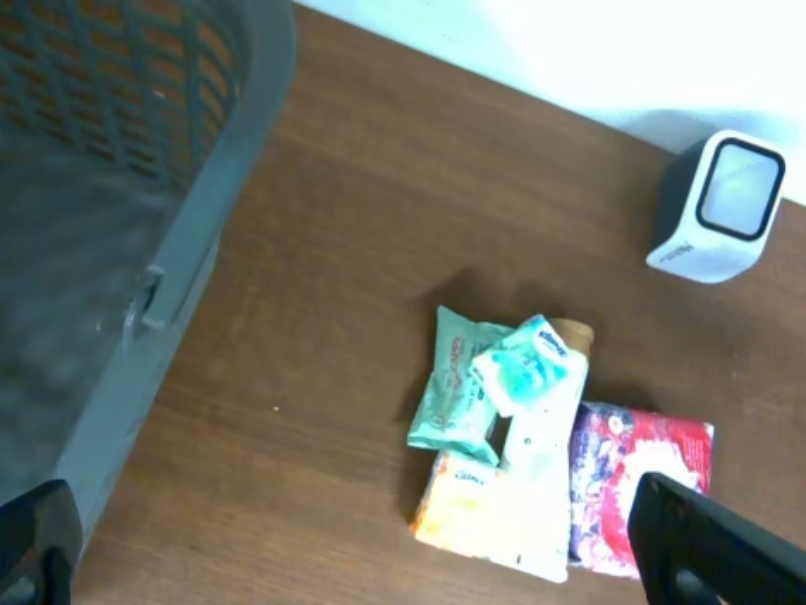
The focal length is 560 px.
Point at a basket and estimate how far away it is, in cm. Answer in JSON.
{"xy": [38, 129], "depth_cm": 44.1}
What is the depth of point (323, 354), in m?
0.489
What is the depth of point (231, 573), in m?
0.438
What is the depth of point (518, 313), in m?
0.532
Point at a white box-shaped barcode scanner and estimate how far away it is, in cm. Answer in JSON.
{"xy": [722, 179], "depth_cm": 51.1}
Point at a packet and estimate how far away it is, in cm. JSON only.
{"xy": [454, 418], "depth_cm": 46.0}
